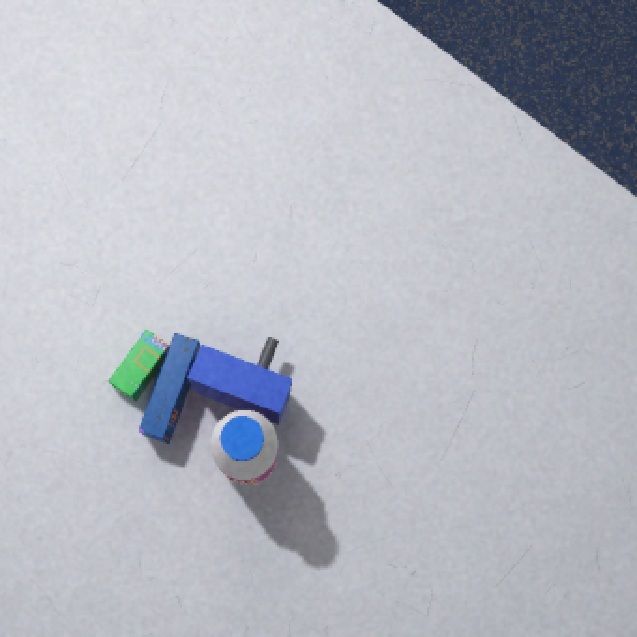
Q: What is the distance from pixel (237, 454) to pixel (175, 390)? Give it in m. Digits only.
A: 0.13
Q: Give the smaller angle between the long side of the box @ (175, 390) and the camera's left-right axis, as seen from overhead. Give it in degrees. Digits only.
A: 73
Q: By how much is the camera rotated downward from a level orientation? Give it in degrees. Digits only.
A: 75
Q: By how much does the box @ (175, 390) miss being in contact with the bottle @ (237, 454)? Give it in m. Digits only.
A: 0.04
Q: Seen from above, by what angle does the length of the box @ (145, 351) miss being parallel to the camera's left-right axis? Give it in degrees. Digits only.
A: 57
